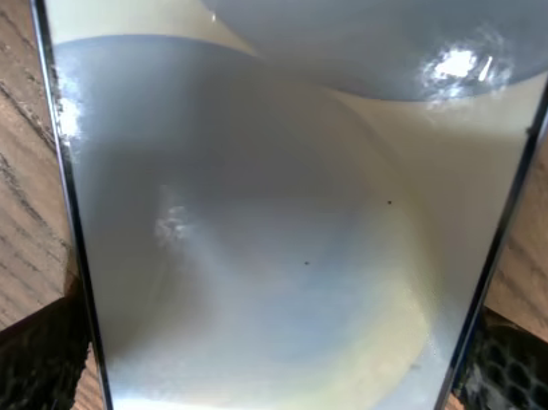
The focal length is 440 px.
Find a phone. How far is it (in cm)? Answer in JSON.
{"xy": [304, 74], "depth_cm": 6.8}
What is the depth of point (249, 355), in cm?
9.4
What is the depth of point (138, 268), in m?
0.085
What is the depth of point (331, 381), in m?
0.096
